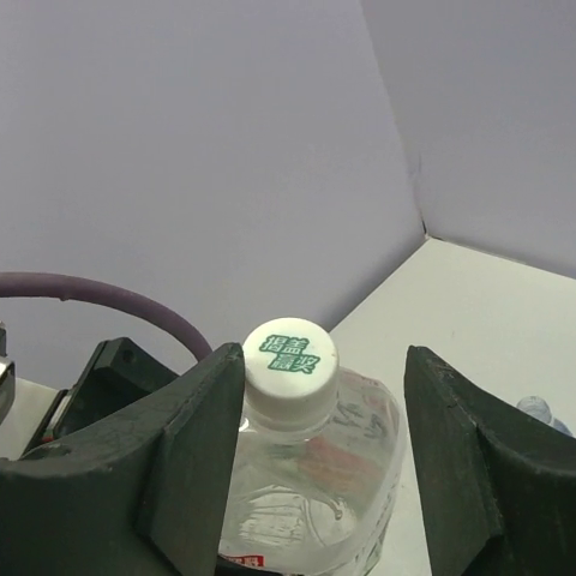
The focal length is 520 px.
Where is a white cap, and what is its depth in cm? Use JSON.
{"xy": [289, 351], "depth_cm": 15.5}
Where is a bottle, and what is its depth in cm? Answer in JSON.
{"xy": [324, 426], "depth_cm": 17.2}
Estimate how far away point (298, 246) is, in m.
0.820
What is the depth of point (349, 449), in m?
0.183
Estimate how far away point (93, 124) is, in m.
0.571
